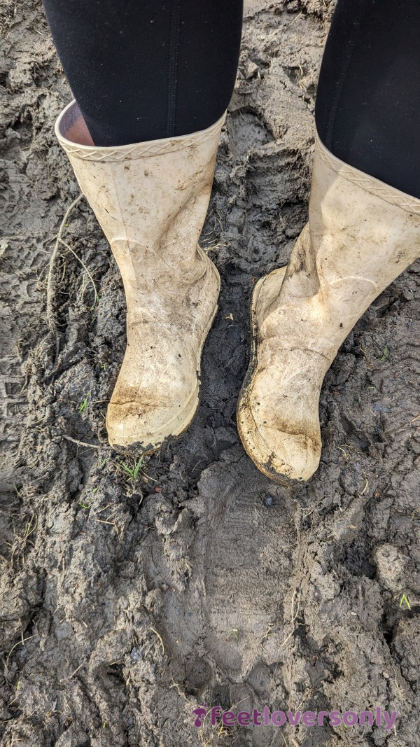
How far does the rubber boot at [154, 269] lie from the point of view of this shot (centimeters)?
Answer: 52.1
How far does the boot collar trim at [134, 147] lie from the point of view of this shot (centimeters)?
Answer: 42.7
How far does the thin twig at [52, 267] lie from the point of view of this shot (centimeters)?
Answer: 66.0
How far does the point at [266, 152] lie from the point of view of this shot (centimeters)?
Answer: 67.3
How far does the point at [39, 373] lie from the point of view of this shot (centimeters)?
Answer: 62.7
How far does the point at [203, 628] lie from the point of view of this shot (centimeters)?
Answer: 53.9
